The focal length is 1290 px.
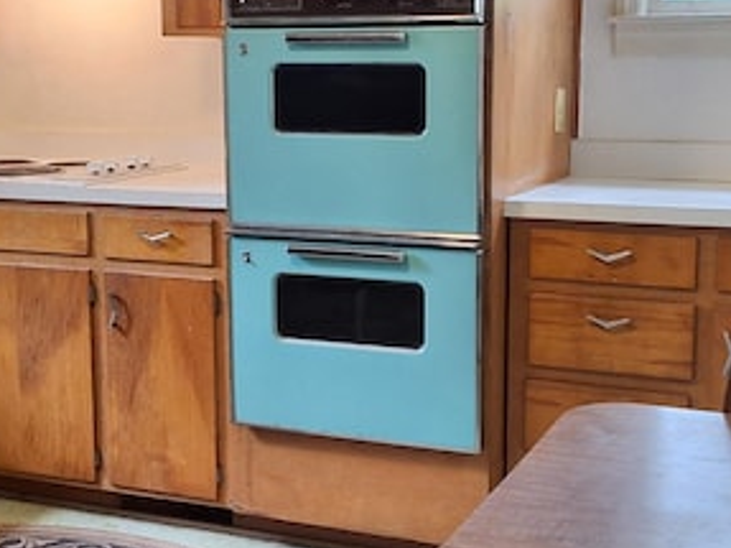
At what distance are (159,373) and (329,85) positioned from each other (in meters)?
0.91

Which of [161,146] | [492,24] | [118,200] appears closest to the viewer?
[492,24]

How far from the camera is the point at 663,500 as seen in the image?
4.40 feet

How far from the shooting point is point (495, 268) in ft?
9.79

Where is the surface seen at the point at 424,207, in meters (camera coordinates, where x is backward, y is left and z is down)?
(-2.95, -0.13, -0.15)

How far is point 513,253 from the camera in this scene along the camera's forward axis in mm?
3044

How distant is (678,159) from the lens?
11.4 feet

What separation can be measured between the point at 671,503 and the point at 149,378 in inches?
88.5

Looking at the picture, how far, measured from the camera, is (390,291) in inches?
120

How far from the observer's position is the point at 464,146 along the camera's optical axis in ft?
9.46

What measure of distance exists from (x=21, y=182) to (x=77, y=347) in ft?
1.54

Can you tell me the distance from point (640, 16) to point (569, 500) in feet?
7.74

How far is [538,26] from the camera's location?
10.5ft

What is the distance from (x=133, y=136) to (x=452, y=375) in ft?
4.97

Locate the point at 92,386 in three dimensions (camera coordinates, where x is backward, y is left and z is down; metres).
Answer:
(-3.48, 0.74, 0.30)

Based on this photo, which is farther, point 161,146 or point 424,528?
point 161,146

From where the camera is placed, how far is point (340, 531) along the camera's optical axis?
3.27 meters

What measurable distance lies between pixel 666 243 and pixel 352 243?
713mm

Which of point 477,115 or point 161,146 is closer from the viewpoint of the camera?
point 477,115

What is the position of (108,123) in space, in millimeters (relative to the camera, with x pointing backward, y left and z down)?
(-4048, 808, -472)

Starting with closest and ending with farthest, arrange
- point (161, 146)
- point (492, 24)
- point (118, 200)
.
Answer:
point (492, 24) → point (118, 200) → point (161, 146)

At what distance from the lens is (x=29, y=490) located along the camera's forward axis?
145 inches
